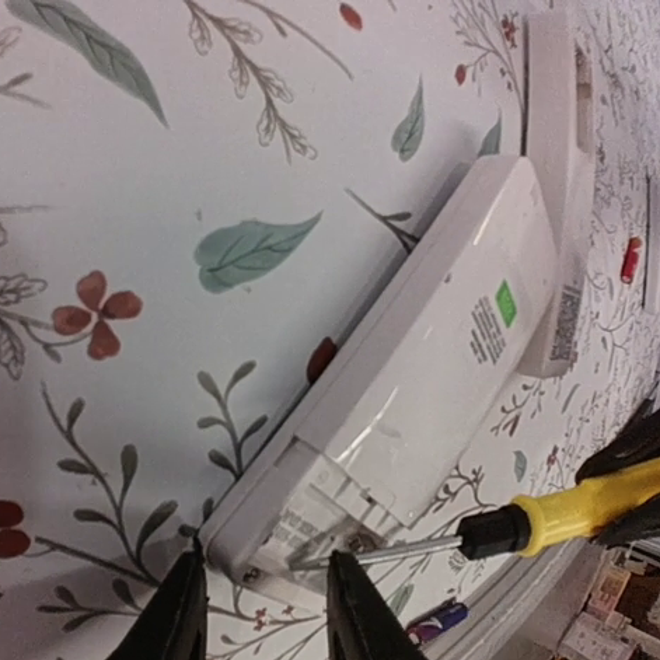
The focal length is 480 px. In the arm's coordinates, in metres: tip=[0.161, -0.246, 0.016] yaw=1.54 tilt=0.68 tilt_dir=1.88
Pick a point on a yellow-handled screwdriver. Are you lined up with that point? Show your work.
Yellow-handled screwdriver: at (527, 526)
Where the gripper would land if it went straight down: (263, 567)
Gap right in the picture: about 0.068 m
Gap up in the picture: about -0.008 m (measured in the arm's xy plane; from this camera angle, the point appears above the landing spot)
Picture right, in the arm's axes = (cos(yaw), sin(yaw)) = (cos(1.54), sin(1.54)) = (0.031, 1.000)
Picture up, in the arm's axes = (-sin(yaw), cos(yaw)) = (-1.000, 0.031)
Move = gap right * picture right + gap up * picture up = 0.068 * (0.031, 1.000) + (-0.008) * (-1.000, 0.031) = (0.010, 0.068) m
Goal = tip + move = (0.161, -0.246) + (0.010, 0.068) = (0.171, -0.178) m
Length of the move = sqrt(0.010^2 + 0.068^2) = 0.069 m
Lined up (within 0.02 m)? 0.069 >= 0.02, so no
